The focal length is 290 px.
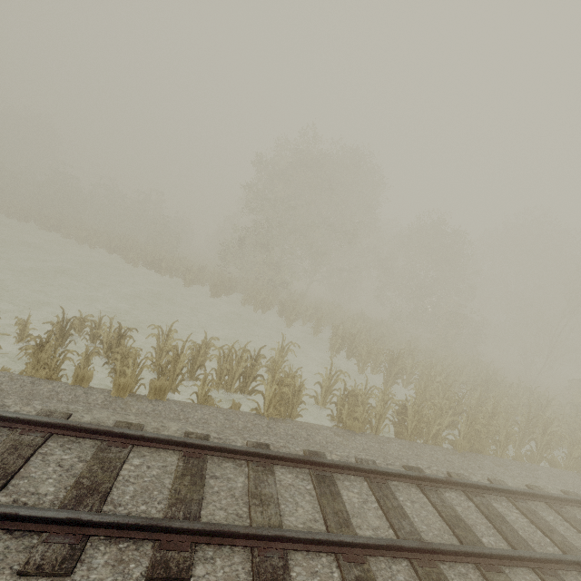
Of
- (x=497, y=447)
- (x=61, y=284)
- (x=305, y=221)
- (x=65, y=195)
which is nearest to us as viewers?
(x=497, y=447)

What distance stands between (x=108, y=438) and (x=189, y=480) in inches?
61.6

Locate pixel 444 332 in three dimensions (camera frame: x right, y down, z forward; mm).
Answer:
(12175, 3340, 22984)

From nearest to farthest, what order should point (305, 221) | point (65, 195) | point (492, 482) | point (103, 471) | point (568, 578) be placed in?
point (103, 471)
point (568, 578)
point (492, 482)
point (305, 221)
point (65, 195)

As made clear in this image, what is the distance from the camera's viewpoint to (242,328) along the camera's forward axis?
16766 mm

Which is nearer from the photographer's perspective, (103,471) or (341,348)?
(103,471)

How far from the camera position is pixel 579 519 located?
21.7 feet

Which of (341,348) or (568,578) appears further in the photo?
(341,348)

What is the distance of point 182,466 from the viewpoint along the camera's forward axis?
4.76 metres

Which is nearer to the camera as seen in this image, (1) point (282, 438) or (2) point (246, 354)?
(1) point (282, 438)

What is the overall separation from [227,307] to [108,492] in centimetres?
1656

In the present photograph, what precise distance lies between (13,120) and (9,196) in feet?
63.6

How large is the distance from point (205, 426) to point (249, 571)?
2.88 m

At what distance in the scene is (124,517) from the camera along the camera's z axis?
353cm

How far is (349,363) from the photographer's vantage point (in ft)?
52.6

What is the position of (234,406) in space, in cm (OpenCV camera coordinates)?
(-147, 304, 762)

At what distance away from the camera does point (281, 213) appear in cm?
2256

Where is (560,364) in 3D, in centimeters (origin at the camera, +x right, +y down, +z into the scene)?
(2227, 610, 2395)

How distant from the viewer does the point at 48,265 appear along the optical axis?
18.2 metres

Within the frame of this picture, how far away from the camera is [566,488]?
794 cm

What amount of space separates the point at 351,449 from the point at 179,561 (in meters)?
4.43

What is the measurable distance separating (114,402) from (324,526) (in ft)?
15.3

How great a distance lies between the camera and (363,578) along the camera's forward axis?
12.7ft
